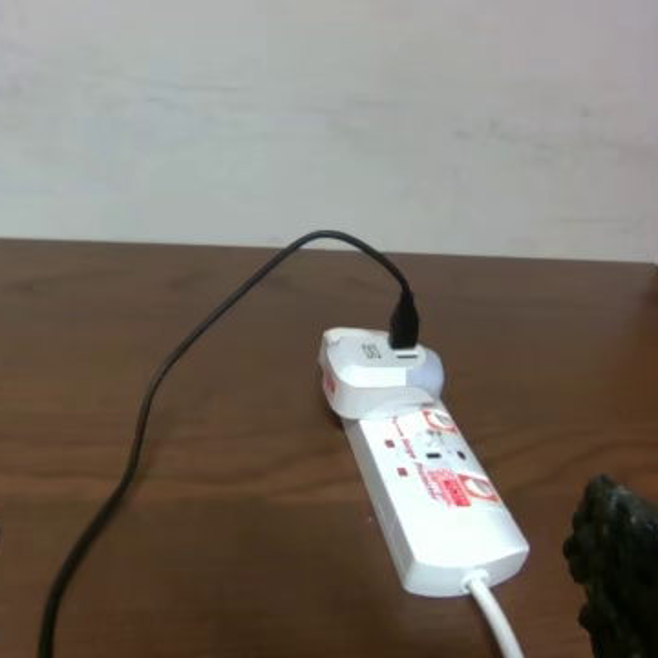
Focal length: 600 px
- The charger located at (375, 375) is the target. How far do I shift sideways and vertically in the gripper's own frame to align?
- Right: 6.5 cm, down: 9.9 cm.
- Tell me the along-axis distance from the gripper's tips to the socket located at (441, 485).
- 17.7 cm.
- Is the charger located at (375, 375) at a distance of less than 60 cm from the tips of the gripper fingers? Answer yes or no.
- Yes.
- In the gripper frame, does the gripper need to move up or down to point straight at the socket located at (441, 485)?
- Down.
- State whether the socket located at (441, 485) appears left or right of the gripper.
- Right.
